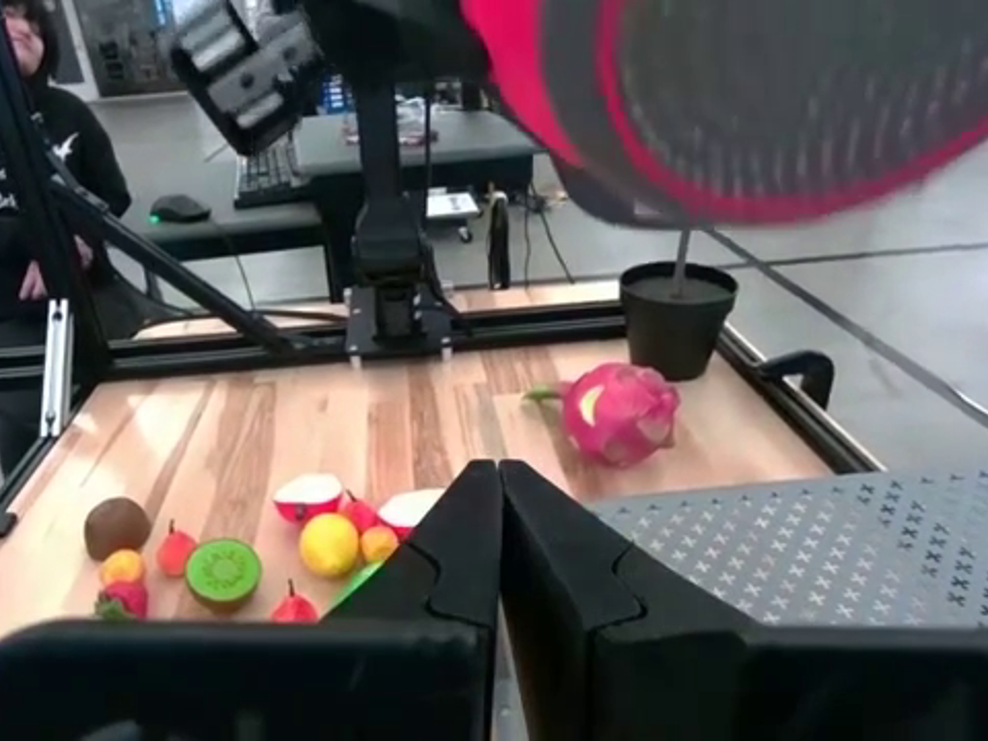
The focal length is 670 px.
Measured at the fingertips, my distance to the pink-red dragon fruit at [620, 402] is 44.8 cm.
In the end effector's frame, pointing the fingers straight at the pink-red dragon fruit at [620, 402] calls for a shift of 13.6 cm to the right and 15.3 cm down.
